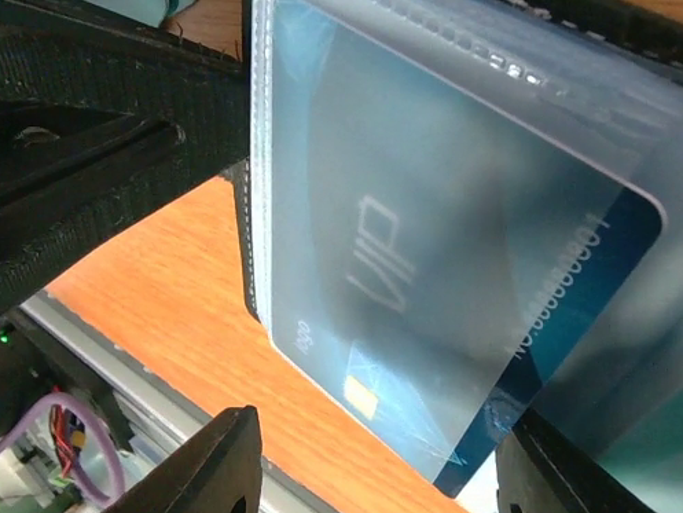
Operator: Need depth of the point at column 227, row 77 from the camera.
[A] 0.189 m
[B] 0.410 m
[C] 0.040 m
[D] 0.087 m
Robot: [D] 0.087 m
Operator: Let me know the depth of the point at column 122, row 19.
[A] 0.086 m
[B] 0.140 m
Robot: [A] 0.086 m
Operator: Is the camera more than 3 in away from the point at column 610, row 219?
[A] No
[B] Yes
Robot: [A] No
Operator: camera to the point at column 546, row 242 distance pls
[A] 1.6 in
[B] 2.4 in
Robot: [B] 2.4 in
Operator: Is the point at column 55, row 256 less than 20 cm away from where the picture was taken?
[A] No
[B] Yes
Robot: [B] Yes
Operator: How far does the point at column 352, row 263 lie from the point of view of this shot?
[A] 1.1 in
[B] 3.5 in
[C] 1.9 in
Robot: [B] 3.5 in
